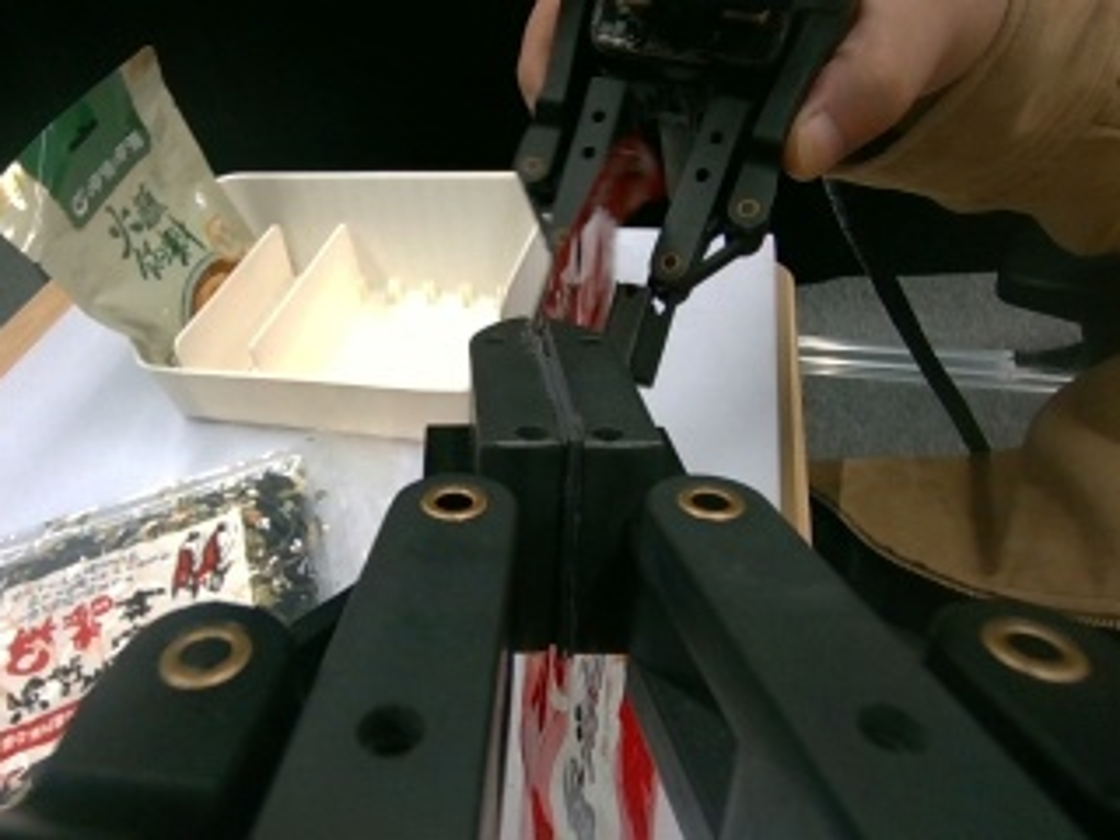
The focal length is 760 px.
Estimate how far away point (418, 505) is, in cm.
7.9
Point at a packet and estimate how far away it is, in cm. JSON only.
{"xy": [106, 201], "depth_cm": 40.3}
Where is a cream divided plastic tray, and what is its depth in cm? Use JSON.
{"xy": [397, 260], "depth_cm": 49.4}
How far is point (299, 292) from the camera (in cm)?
43.6
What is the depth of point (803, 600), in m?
0.064
